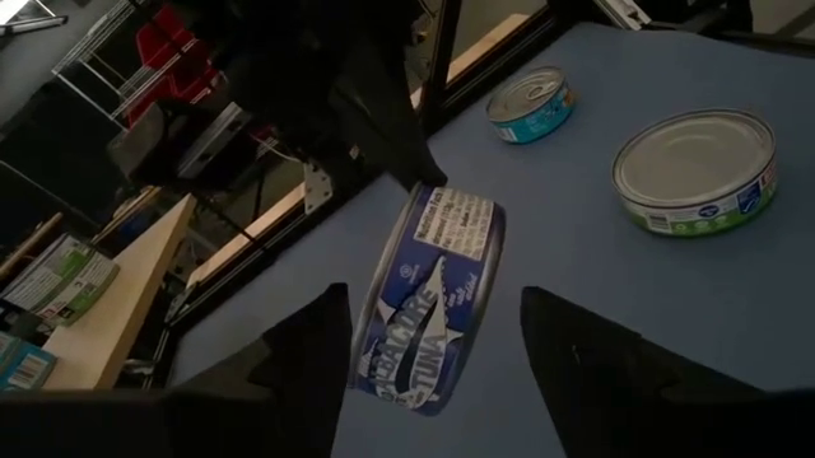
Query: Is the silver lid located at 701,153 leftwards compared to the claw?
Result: No.
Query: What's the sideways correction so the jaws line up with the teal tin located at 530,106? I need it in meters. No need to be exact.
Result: 0.11 meters to the right.
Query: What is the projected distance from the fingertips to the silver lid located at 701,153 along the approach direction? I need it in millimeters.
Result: 155 millimeters.
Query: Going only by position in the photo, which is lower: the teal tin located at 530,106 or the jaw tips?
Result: The jaw tips.
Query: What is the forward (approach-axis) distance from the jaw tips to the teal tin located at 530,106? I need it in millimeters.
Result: 324 millimeters.
